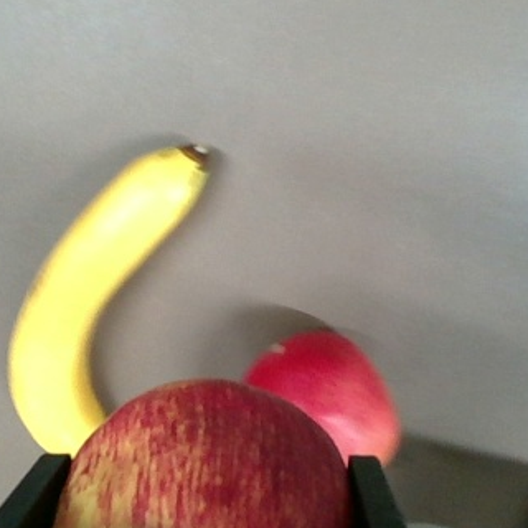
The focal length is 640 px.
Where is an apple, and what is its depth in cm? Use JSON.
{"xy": [203, 525], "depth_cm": 11.8}
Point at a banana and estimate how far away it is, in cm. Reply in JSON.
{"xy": [141, 205], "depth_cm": 29.6}
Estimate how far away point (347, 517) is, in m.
0.132
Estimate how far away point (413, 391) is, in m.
0.356
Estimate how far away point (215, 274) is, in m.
0.343
